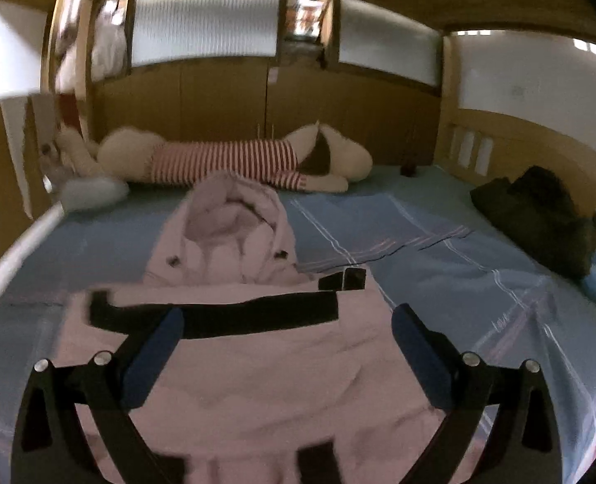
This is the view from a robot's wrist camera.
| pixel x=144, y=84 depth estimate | 0.810 metres |
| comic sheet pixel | No comic sheet in view |
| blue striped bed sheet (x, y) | x=431, y=268 |
